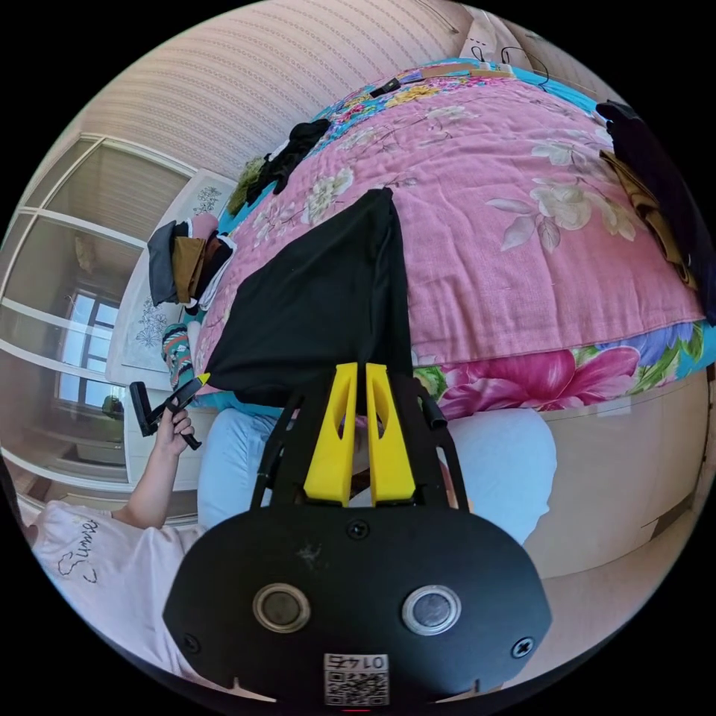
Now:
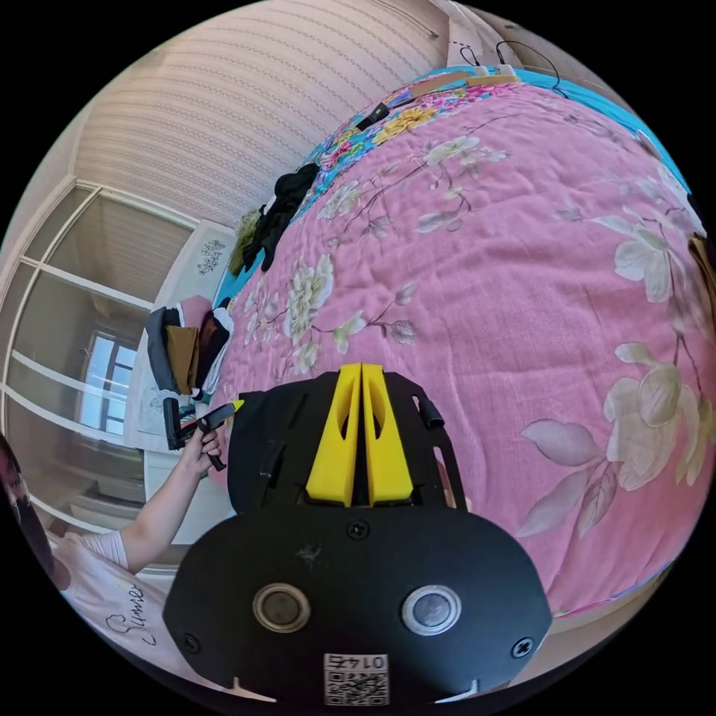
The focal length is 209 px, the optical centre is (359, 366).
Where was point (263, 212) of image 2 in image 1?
[269, 159]
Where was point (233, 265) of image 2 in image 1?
[232, 205]
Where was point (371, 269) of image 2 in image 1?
[385, 166]
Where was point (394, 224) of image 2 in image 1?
[402, 146]
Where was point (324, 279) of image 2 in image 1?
[345, 178]
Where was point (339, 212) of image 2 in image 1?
[357, 144]
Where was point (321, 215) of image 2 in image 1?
[339, 147]
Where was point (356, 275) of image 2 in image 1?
[373, 170]
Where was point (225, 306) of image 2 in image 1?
[225, 235]
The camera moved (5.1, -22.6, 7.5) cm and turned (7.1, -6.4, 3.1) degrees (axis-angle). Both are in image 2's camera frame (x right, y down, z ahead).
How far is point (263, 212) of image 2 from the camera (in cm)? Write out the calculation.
Match in image 1: (269, 159)
Lens distortion: too large to triangulate
Estimated depth ≈ 98.9 cm
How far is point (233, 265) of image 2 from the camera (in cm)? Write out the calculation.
Match in image 1: (232, 205)
Lens distortion: too large to triangulate
Estimated depth ≈ 109.4 cm
